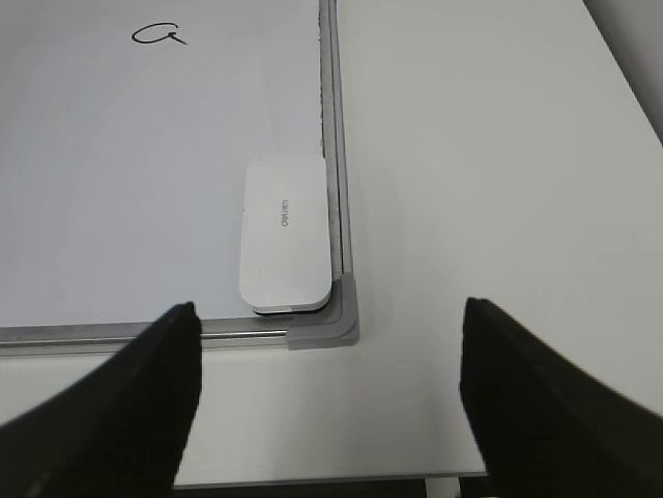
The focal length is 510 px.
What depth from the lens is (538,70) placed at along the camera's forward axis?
1.596 ft

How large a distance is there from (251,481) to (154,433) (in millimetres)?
227

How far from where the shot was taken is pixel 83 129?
1.493 feet

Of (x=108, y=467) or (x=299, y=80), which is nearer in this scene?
(x=108, y=467)

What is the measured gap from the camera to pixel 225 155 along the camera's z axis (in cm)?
43.2

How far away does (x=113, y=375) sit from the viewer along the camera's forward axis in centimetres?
8.5

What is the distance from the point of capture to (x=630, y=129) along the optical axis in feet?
1.433

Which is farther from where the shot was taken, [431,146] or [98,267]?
[431,146]

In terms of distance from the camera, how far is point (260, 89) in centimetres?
47.9

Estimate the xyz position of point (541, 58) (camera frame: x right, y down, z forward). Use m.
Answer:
(0.200, -0.166, 0.495)

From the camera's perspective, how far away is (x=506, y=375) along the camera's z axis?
0.317 ft

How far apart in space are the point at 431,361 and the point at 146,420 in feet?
0.863

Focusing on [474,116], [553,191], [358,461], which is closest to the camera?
[358,461]

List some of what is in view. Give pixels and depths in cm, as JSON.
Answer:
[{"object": "eraser", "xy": [284, 233], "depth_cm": 34.4}]

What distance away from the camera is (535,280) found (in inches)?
14.07

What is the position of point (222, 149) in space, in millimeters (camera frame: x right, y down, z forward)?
(-96, -69, 436)

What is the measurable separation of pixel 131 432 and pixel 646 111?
52.2cm

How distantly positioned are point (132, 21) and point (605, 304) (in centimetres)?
52.6
